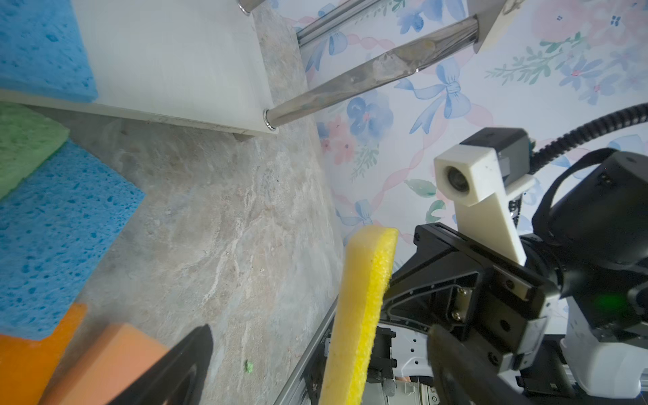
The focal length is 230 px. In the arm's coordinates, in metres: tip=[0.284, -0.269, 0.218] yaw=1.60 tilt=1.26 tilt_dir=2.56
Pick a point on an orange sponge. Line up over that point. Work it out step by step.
Orange sponge: pixel (125, 352)
Going straight down, the gripper lands at: (93, 330)
Error right in the picture: about 0.014 m
Error up in the picture: about -0.014 m
Picture right, in the arm's axes = (cos(yaw), sin(yaw)) = (cos(1.60), sin(1.60)) = (-0.029, 1.000)
Picture up, in the arm's axes = (-sin(yaw), cos(yaw)) = (-1.000, -0.029)
Move = error right * picture right + error up * picture up = 0.014 * (-0.029, 1.000) + (-0.014) * (-1.000, -0.029) = (0.014, 0.014) m
Target = tip + move = (0.284, -0.269) + (0.014, 0.014) = (0.298, -0.255) m
Distance to move = sqrt(0.014^2 + 0.014^2) = 0.01980 m
Lined up before the move (within 0.02 m)? 0.01980 < 0.02, so yes
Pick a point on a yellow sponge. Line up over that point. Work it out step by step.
Yellow sponge: pixel (363, 313)
Going straight down, the gripper lands at: (93, 330)
Error right in the picture: about 0.021 m
Error up in the picture: about 0.009 m
Picture right, in the arm's axes = (cos(yaw), sin(yaw)) = (cos(1.60), sin(1.60)) = (-0.029, 1.000)
Picture up, in the arm's axes = (-sin(yaw), cos(yaw)) = (-1.000, -0.029)
Move = error right * picture right + error up * picture up = 0.021 * (-0.029, 1.000) + 0.009 * (-1.000, -0.029) = (-0.010, 0.021) m
Target = tip + move = (0.284, -0.269) + (-0.010, 0.021) = (0.274, -0.248) m
Distance to move = sqrt((-0.010)^2 + 0.021^2) = 0.023 m
Lined up before the move (within 0.02 m)? 0.023 >= 0.02, so no
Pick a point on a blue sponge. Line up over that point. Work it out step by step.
Blue sponge: pixel (66, 213)
Going straight down, the gripper lands at: (93, 330)
Error right in the picture: about -0.049 m
Error up in the picture: about 0.073 m
Picture right, in the arm's axes = (cos(yaw), sin(yaw)) = (cos(1.60), sin(1.60)) = (-0.029, 1.000)
Picture up, in the arm's axes = (-sin(yaw), cos(yaw)) = (-1.000, -0.029)
Move = error right * picture right + error up * picture up = -0.049 * (-0.029, 1.000) + 0.073 * (-1.000, -0.029) = (-0.072, -0.051) m
Target = tip + move = (0.284, -0.269) + (-0.072, -0.051) = (0.212, -0.320) m
Distance to move = sqrt((-0.072)^2 + (-0.051)^2) = 0.088 m
Lined up before the move (within 0.02 m)? 0.088 >= 0.02, so no
